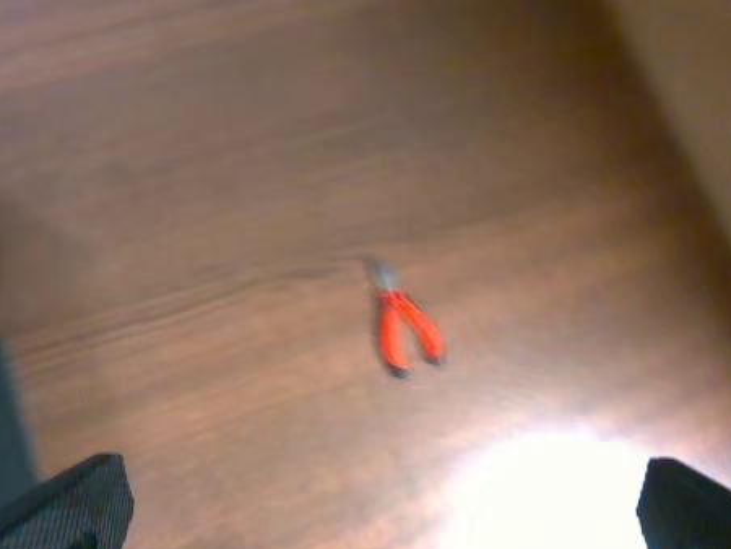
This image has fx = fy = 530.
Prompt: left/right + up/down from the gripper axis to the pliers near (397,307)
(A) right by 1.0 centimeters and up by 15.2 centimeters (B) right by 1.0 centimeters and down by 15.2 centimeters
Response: (B) right by 1.0 centimeters and down by 15.2 centimeters

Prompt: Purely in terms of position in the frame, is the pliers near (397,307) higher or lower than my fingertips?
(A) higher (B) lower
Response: (A) higher

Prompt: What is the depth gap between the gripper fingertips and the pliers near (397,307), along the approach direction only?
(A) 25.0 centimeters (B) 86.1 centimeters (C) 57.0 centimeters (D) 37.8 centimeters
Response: (D) 37.8 centimeters

